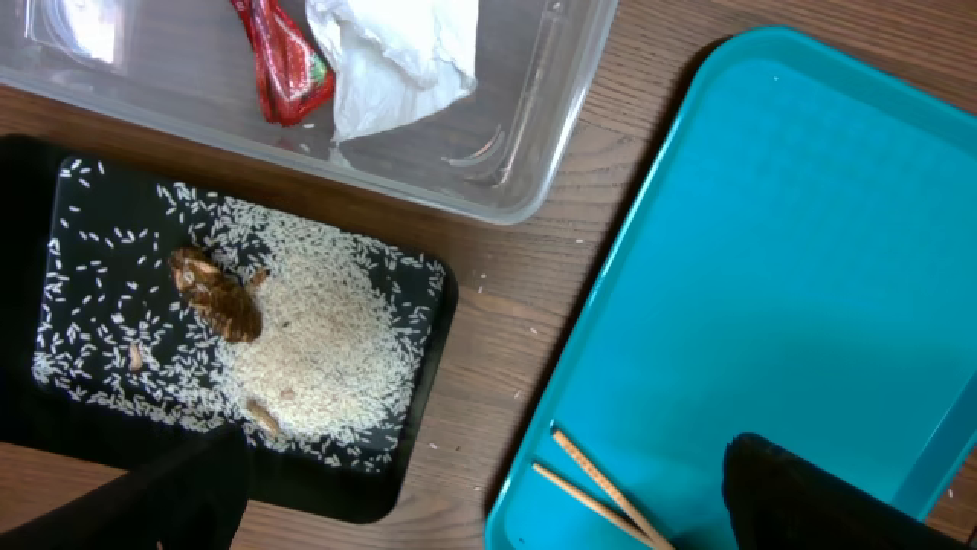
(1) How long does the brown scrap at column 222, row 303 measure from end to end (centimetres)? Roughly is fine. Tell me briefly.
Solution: Best guess, 7 centimetres.
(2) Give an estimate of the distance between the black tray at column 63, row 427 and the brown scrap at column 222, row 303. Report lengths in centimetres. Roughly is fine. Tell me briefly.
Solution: Roughly 15 centimetres.
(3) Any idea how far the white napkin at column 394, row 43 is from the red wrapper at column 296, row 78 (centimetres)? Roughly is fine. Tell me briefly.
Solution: About 6 centimetres.
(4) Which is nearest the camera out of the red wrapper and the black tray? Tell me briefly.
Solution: Should be the red wrapper.
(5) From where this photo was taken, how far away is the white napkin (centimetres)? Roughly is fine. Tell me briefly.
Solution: Roughly 26 centimetres from the viewpoint.
